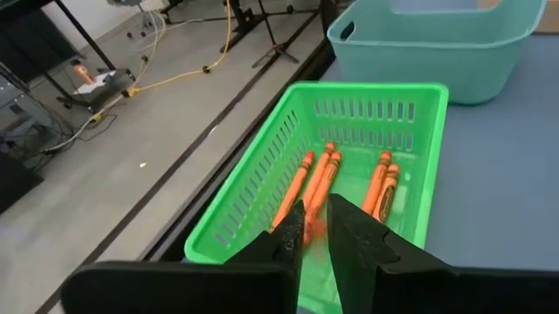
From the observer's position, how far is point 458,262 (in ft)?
0.52

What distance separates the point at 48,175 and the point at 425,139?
8.240 feet

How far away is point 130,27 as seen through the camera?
3.63 m

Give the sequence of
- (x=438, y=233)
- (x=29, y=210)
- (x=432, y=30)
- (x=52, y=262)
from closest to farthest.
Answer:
(x=438, y=233), (x=432, y=30), (x=52, y=262), (x=29, y=210)

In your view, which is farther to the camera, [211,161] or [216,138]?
[216,138]

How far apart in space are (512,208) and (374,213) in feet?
0.27

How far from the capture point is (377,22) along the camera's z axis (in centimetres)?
30.6

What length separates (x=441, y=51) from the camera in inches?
7.99

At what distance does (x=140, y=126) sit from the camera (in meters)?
2.05

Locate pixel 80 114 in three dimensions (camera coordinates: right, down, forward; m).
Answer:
(-1.816, -0.409, 2.526)

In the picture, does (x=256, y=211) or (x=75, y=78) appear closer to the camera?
(x=256, y=211)

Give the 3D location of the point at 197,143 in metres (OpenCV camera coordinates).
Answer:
(-0.507, -0.099, 1.704)

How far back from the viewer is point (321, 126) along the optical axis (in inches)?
9.30

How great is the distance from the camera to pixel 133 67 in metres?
2.89

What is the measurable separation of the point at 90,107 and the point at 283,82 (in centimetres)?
181.4

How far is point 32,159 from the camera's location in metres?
2.14

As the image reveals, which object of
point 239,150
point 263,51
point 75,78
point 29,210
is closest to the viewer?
point 239,150

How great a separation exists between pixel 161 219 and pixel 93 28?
10.703 ft

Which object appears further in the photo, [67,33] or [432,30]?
[67,33]

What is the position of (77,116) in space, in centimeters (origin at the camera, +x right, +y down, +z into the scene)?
(-184.0, -39.1, 251.7)

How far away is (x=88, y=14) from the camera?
3320 millimetres

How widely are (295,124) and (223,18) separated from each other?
332.2 centimetres

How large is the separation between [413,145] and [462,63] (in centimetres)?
6.8
